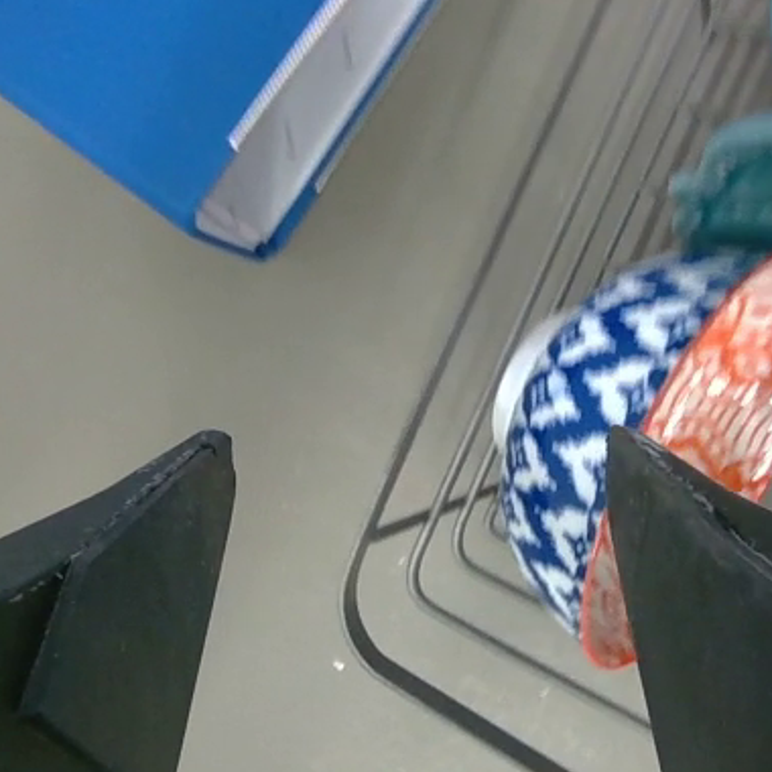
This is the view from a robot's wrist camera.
By how much should the gripper move forward to bring its tips level with the dish rack seen at (433, 577)? Give it in cm. Use a full sentence.
=> The along-axis distance from the fingertips to the dish rack seen at (433, 577) works out to 4.7 centimetres.
